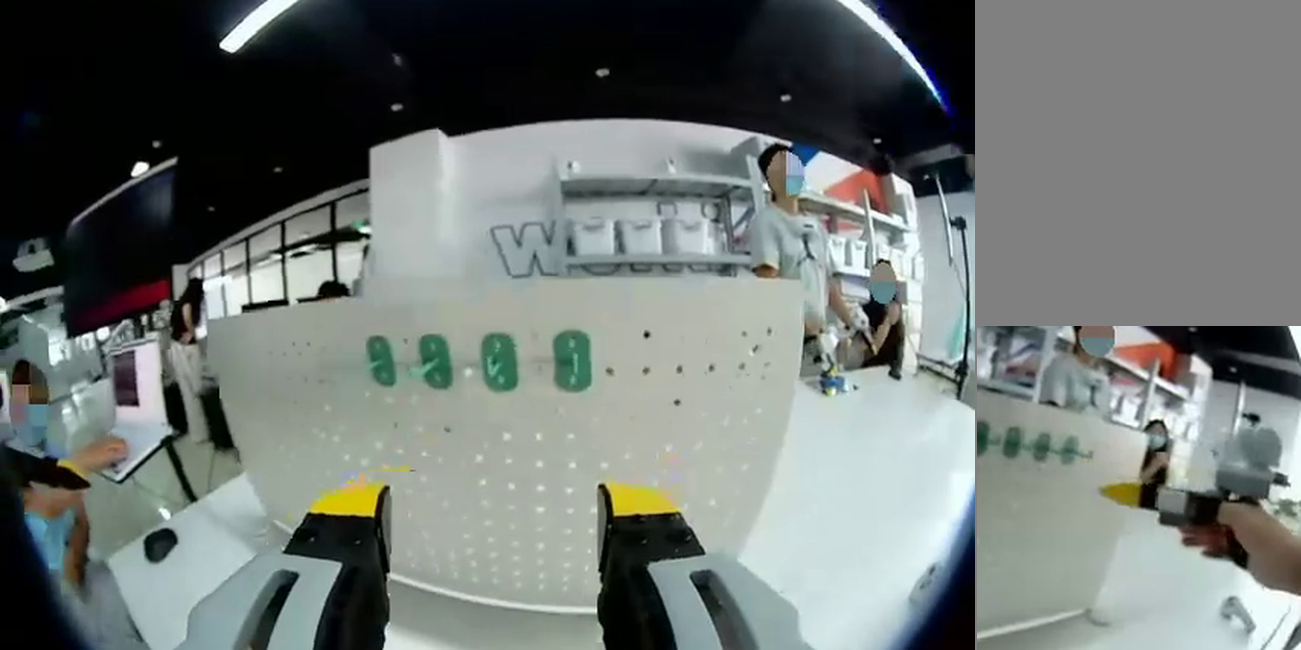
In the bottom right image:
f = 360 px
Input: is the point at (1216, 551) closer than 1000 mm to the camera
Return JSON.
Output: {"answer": true}
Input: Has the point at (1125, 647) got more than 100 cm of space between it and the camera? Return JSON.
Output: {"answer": false}
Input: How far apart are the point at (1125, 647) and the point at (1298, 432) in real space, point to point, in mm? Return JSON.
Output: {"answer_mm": 5665}
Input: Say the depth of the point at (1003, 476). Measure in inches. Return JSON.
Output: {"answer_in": 17.2}
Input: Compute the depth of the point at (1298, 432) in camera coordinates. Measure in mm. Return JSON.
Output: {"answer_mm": 5445}
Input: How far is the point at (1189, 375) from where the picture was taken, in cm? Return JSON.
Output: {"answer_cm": 510.7}
